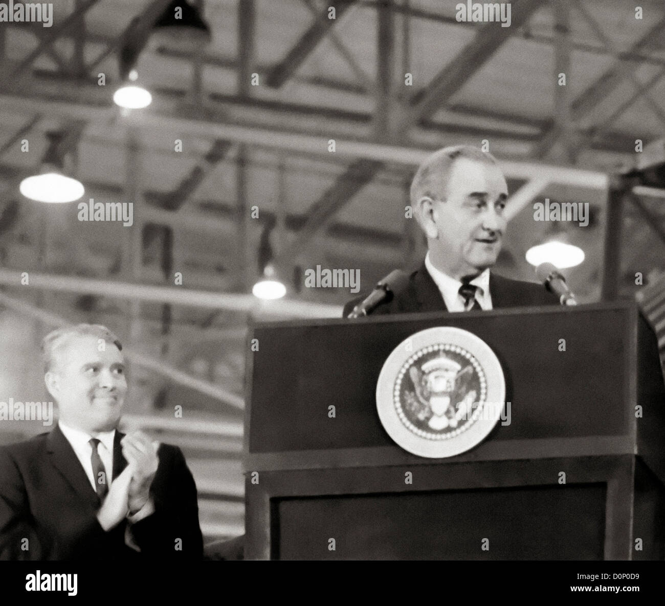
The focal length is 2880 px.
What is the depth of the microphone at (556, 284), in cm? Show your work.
Edge pixels: (540, 264), (575, 305)
Physical size parallel to the image plane: about 9.5 cm
Size in the image = sqrt((575 - 540)^2 + (305 - 264)^2) = 54 px
Depth = focal length * physical size / size in the image = 2880 * 9.5 / 54 = 506.7 cm
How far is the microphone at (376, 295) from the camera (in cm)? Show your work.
Edge pixels: (353, 318), (405, 271)
Physical size parallel to the image plane: about 12.5 cm
Size in the image = sqrt((405 - 353)^2 + (318 - 271)^2) = 70 px
Depth = focal length * physical size / size in the image = 2880 * 12.5 / 70 = 514.3 cm
